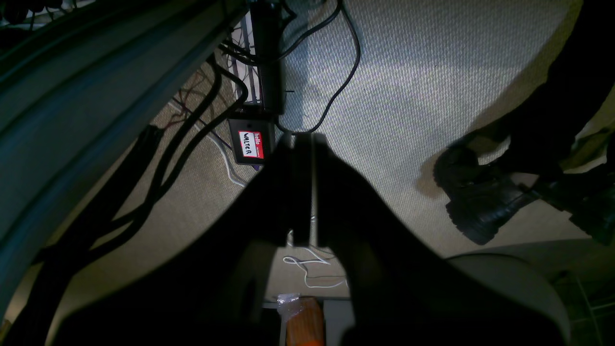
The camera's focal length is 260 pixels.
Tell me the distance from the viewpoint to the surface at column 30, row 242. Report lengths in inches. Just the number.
4.5
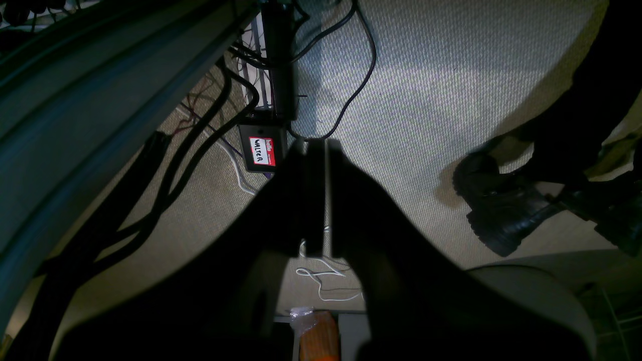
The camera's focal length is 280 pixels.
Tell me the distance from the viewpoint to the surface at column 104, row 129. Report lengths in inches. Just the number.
5.7
